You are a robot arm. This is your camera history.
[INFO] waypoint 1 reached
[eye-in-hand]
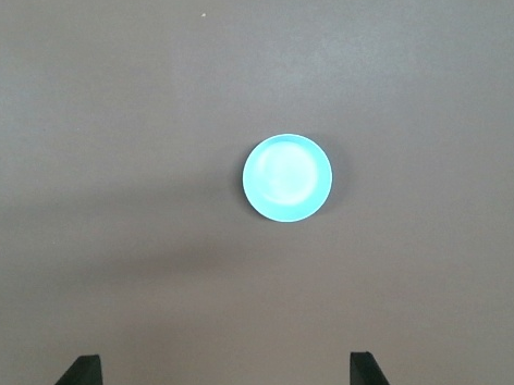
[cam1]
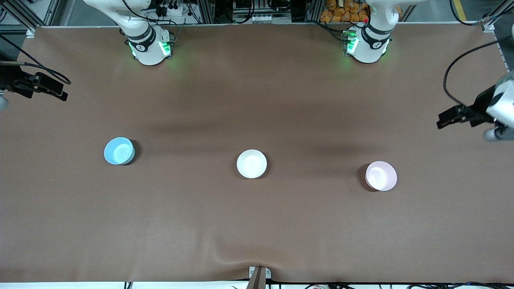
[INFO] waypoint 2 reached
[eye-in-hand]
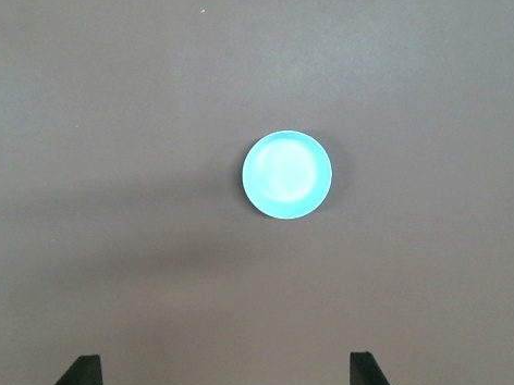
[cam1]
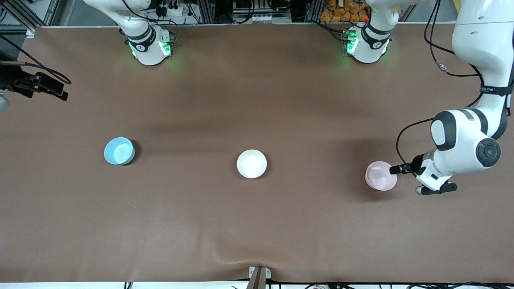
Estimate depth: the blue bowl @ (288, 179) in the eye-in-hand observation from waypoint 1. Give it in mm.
I'd estimate 603mm.

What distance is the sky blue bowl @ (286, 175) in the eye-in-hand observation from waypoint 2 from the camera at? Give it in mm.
I'd say 601mm.

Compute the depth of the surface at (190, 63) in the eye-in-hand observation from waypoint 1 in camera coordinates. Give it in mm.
It's roughly 582mm from the lens.

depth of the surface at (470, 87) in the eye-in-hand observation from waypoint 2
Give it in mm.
It's 583mm away.

